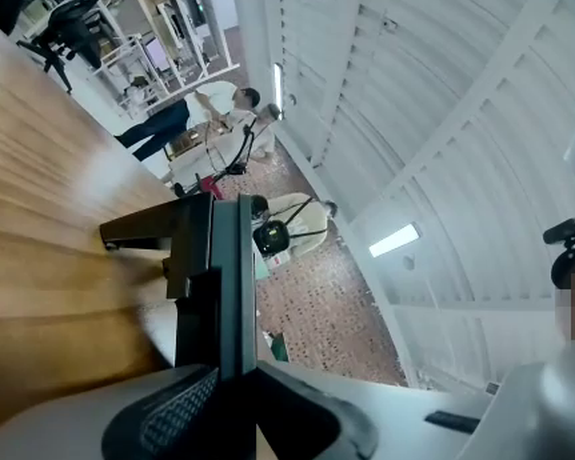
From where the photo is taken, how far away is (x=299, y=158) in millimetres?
4200

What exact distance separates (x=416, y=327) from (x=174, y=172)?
4246 millimetres

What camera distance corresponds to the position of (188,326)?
97mm

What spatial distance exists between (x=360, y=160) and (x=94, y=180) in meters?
3.367

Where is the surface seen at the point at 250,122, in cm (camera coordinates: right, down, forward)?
(-37.8, -122.9, 213.5)

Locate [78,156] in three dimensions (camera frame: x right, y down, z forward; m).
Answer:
(-0.175, -0.072, 0.113)

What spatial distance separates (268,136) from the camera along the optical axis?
7.407 feet

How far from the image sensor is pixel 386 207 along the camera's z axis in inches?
118.53

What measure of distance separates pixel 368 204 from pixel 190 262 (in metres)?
3.262

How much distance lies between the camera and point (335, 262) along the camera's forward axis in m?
3.624

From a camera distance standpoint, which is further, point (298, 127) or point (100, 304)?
point (298, 127)

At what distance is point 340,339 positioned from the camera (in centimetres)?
321.6

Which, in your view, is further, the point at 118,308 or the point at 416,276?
the point at 416,276

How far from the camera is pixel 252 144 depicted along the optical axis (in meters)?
2.208

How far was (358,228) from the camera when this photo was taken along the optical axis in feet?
12.419

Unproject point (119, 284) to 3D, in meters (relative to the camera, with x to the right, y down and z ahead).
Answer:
(-0.123, 0.039, 0.112)

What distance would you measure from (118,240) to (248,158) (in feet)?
7.561

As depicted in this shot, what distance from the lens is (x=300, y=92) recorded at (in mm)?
3369

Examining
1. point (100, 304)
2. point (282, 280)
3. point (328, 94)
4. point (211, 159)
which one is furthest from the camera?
point (282, 280)

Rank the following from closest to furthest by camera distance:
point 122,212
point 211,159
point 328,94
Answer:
point 122,212 < point 211,159 < point 328,94

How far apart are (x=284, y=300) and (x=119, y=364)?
11.306 ft

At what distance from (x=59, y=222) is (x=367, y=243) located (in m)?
4.081
